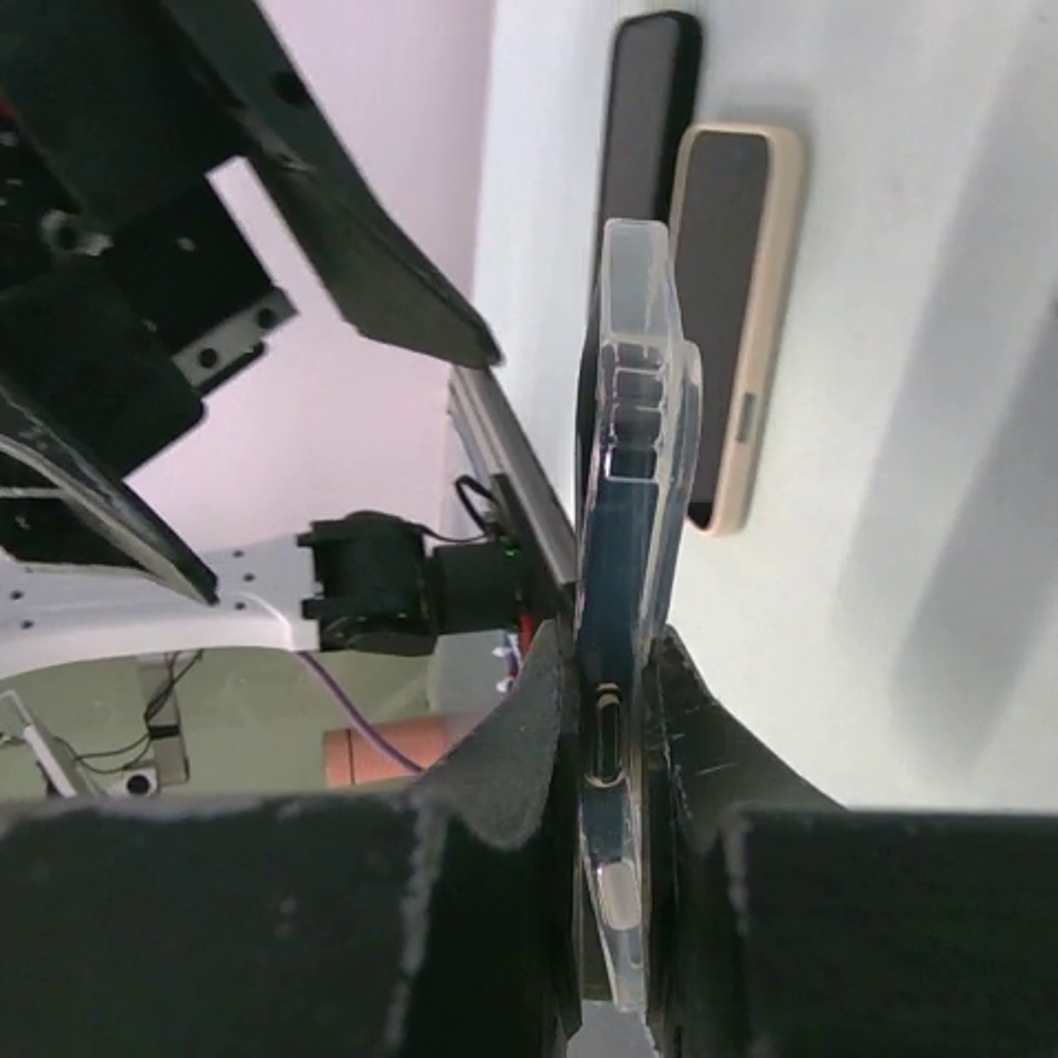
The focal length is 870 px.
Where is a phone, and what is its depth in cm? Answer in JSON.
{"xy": [739, 170], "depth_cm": 30.0}
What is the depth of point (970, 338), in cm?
22.1
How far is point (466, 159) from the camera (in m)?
0.717
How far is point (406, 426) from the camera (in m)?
0.860
